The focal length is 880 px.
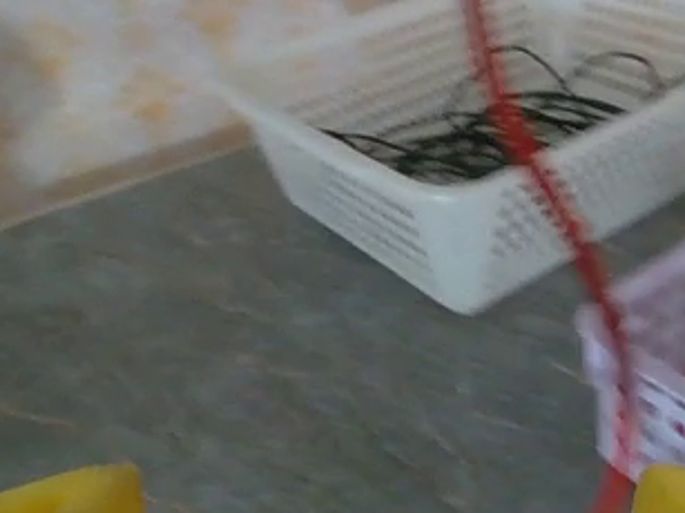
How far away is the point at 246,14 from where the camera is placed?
0.756 m

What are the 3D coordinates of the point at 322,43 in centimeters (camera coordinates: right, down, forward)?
(-1.4, -15.3, 61.7)

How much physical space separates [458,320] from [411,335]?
0.029m

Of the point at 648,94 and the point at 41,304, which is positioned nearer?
the point at 41,304

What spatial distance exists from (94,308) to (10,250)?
112mm

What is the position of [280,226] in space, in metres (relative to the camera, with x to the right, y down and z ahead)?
(-0.042, -0.022, 0.605)

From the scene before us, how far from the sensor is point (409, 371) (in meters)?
0.465

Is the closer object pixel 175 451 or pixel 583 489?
pixel 583 489

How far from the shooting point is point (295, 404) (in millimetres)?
455

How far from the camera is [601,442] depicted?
406 mm

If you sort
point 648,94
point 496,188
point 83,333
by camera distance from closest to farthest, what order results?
point 496,188 < point 83,333 < point 648,94

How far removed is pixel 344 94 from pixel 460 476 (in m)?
0.326

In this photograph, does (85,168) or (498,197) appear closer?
(498,197)

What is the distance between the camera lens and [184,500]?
412 millimetres

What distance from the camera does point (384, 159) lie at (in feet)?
2.089

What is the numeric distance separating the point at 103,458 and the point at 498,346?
20.8 cm

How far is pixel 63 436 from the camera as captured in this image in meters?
0.459

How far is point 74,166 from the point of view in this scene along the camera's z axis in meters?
0.749

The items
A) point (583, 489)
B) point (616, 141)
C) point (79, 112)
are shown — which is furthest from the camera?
point (79, 112)

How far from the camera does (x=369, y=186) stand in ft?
1.521

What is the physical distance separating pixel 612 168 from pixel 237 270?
24.1 cm

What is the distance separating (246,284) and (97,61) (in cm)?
28.2

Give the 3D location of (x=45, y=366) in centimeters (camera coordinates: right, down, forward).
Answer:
(-16.6, 6.1, 50.6)
